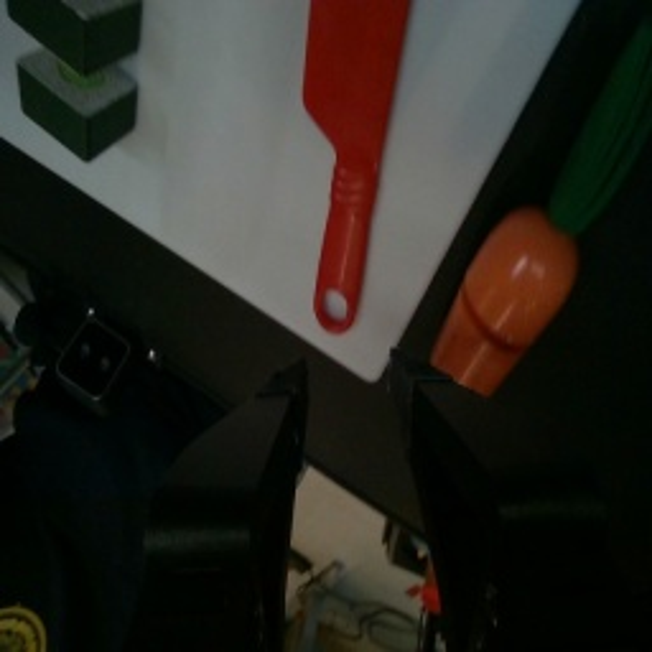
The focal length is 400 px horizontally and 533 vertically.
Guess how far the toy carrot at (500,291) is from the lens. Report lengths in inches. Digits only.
6.9
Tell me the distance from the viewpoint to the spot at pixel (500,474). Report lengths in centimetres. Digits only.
7.3
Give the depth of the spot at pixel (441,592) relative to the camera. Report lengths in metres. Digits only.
0.104
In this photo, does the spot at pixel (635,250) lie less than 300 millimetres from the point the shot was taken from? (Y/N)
Y
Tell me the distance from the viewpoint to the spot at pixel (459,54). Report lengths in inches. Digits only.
6.3
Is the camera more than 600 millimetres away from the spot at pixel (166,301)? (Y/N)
N
